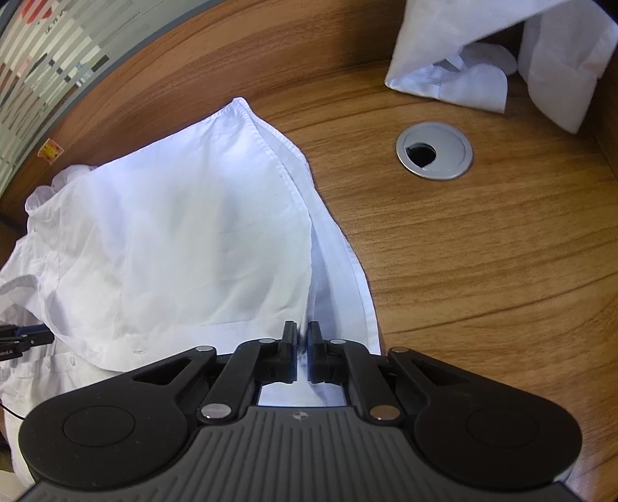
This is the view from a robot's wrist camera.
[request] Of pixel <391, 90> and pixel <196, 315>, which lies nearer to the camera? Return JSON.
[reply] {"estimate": "pixel <196, 315>"}
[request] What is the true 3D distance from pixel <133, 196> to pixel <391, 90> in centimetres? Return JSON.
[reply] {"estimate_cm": 28.1}
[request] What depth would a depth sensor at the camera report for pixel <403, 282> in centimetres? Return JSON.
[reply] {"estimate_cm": 16.2}
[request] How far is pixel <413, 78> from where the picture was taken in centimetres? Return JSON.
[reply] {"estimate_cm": 19.6}
